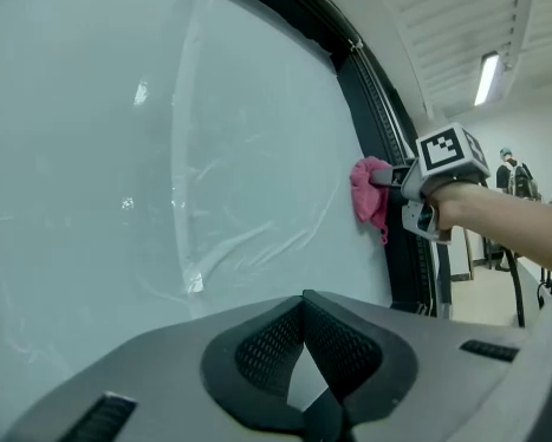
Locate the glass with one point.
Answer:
(97, 144)

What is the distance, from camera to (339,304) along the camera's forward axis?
0.09m

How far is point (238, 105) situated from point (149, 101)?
93 mm

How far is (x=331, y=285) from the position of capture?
22.0 cm

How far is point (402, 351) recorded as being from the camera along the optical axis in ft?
0.15

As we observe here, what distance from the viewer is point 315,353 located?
93 millimetres

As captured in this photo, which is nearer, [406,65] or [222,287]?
[222,287]

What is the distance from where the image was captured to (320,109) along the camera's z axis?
296 millimetres

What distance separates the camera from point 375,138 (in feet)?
1.17

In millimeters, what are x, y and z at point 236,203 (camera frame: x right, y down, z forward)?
(-35, -15, 159)

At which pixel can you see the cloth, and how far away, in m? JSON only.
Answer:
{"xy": [370, 195], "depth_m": 0.299}

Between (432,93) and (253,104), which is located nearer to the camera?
(253,104)

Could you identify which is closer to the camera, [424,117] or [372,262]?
[372,262]

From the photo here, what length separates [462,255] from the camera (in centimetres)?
169.9

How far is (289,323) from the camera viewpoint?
9.1cm

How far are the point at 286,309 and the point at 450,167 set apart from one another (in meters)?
0.24

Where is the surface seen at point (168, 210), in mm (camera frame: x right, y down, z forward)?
(-79, -6, 123)

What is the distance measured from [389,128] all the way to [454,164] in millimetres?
252

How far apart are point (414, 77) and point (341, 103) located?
2.10 meters
